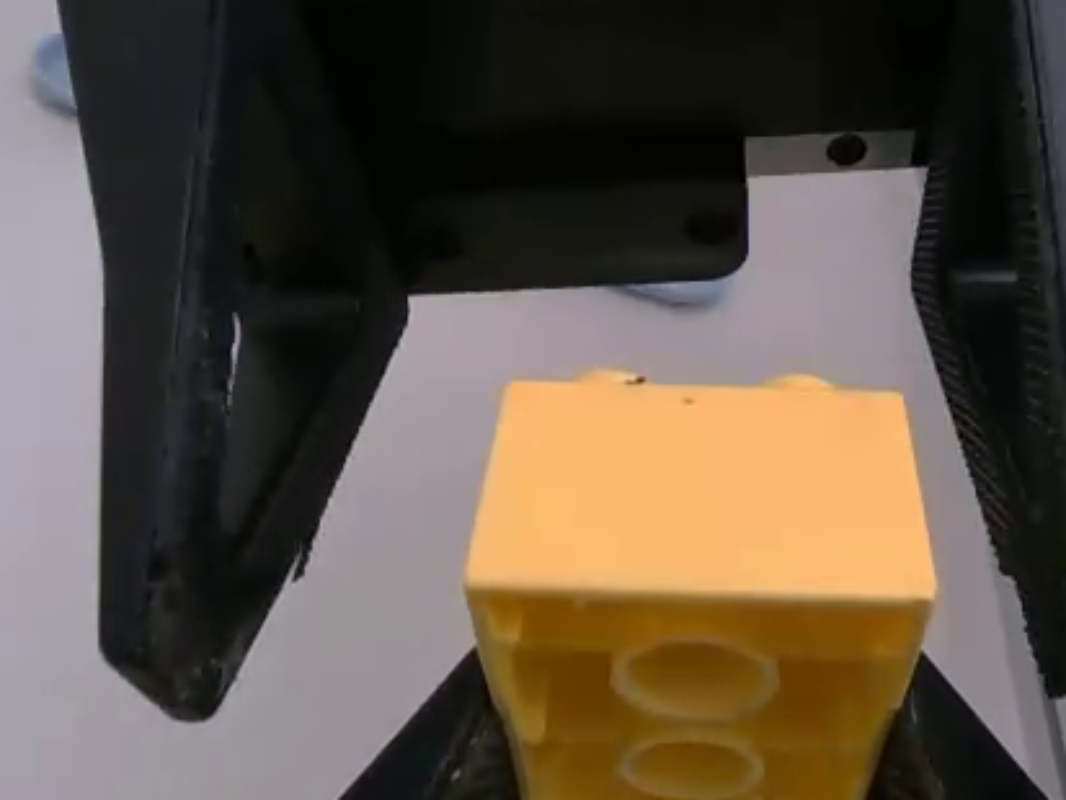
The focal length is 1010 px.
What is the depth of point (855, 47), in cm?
12.5
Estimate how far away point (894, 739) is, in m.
0.076
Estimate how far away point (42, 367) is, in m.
0.394
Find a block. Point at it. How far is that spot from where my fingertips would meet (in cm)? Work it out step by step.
Where the fingertips would meet: pixel (682, 698), depth ≈ 9.5 cm
Block: pixel (703, 581), depth ≈ 6.5 cm
Forward = object depth - fingertip depth = 6.5 - 9.5 = -3.0 cm
Right of the fingertips ≈ 0.1 cm
Down from the fingertips ≈ -1.8 cm
Straight-line distance = sqrt(forward^2 + right^2 + down^2) = sqrt((-3.0)^2 + 0.1^2 + (-1.8)^2) = 3.5 cm
